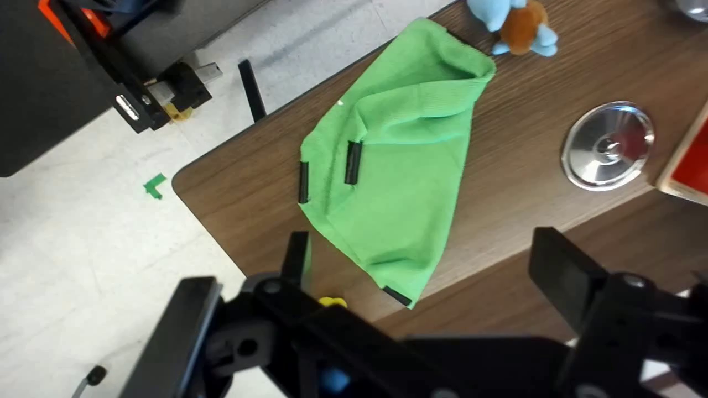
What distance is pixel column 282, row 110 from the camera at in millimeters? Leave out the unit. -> 407
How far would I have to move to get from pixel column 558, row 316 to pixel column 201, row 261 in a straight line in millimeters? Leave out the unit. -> 1158
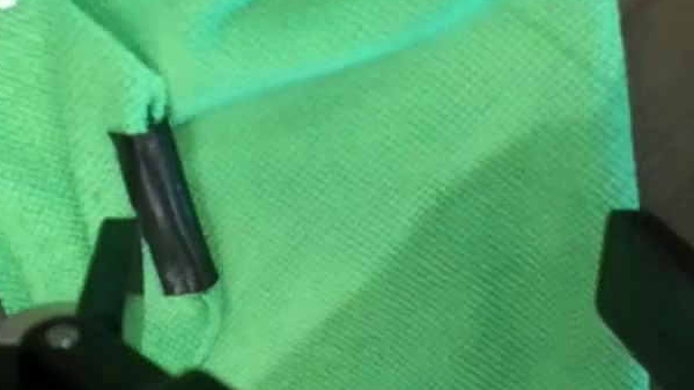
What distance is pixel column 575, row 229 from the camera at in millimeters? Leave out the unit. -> 203
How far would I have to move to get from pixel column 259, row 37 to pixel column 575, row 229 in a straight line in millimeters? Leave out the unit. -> 84
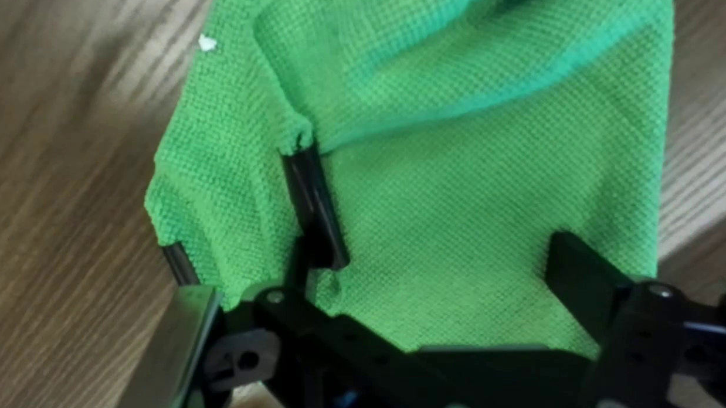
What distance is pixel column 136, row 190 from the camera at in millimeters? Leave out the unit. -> 161
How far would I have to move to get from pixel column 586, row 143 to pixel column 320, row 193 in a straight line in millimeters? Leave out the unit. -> 89
